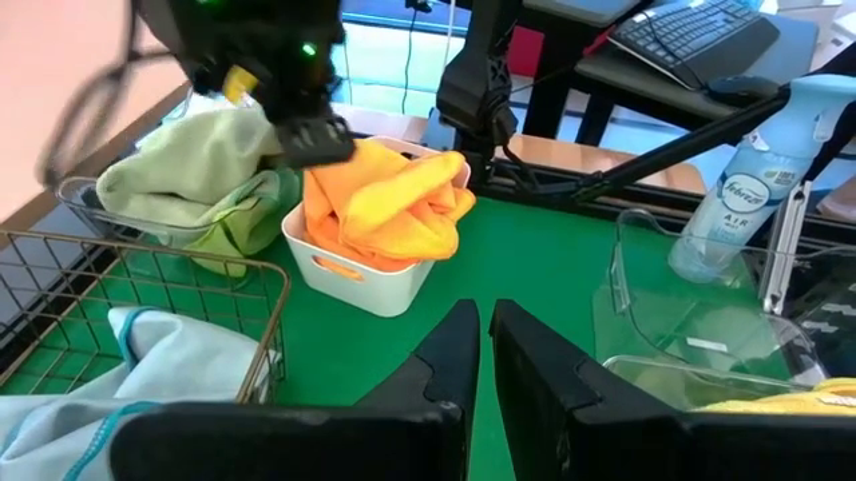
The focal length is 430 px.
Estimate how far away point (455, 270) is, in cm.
49.6
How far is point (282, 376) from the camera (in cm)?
38.9
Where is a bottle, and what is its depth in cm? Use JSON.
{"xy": [765, 171], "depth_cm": 39.5}
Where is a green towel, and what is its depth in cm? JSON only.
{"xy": [197, 185], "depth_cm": 39.4}
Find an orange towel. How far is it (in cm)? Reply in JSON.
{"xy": [384, 206], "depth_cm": 37.5}
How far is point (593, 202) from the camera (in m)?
0.57
